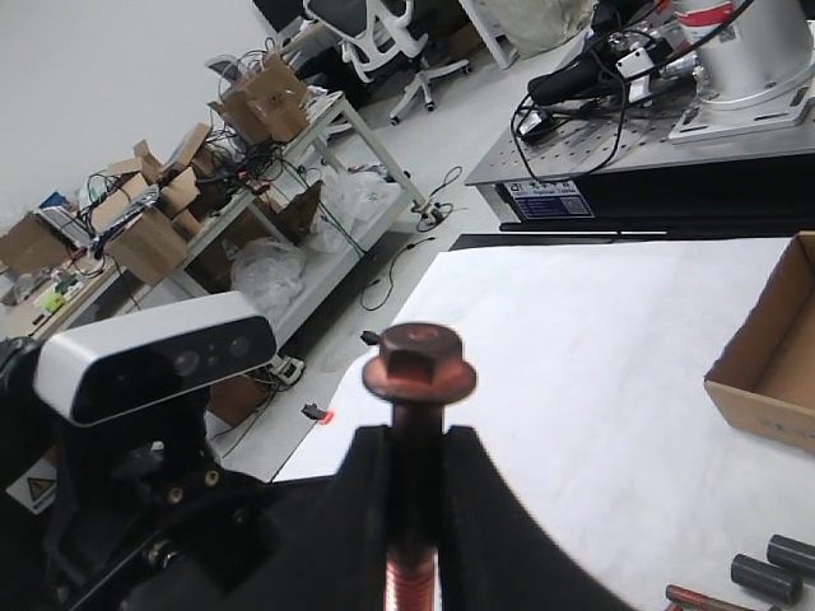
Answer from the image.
Which half of the photo would you search to find the cardboard box at pixel (148, 247), left or right? Answer: Left
To blur out the cardboard box at pixel (148, 247) for privacy, which half of the image should I blur, left or right? Answer: Left
